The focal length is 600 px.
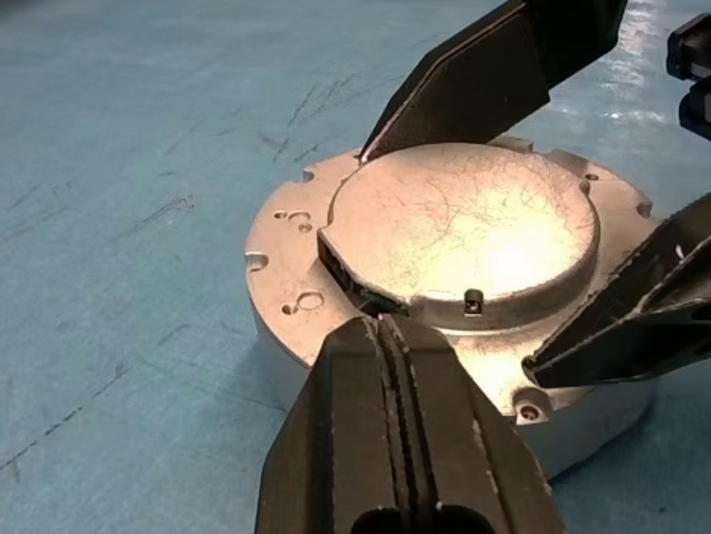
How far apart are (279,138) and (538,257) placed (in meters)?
0.161

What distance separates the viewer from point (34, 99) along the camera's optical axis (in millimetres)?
300

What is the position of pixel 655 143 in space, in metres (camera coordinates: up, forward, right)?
(0.046, 0.230, 0.113)

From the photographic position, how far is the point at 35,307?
0.174 metres

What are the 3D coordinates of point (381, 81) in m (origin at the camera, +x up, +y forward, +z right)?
(0.090, 0.293, 0.012)

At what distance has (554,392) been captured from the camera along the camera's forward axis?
107 millimetres

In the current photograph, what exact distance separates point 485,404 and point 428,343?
1.8cm

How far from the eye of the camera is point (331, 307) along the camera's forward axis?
11.9 centimetres

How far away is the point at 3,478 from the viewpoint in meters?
0.129

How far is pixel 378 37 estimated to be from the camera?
0.340 m

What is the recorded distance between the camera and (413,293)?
11.0cm

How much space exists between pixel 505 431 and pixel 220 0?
0.421 meters

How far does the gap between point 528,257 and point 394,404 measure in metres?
0.050

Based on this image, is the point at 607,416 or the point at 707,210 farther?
the point at 607,416

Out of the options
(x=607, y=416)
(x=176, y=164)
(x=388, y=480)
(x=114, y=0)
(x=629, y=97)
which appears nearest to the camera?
(x=388, y=480)

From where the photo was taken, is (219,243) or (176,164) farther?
(176,164)

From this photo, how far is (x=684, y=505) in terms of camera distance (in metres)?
0.119

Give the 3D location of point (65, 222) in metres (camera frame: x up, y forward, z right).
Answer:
(0.016, 0.209, -0.104)

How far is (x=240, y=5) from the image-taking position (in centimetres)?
40.6

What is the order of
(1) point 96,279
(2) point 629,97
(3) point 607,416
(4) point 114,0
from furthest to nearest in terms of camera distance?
(4) point 114,0, (2) point 629,97, (1) point 96,279, (3) point 607,416

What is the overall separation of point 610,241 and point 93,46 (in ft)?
1.129

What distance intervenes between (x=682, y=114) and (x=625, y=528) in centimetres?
9.4

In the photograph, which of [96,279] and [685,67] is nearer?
[685,67]
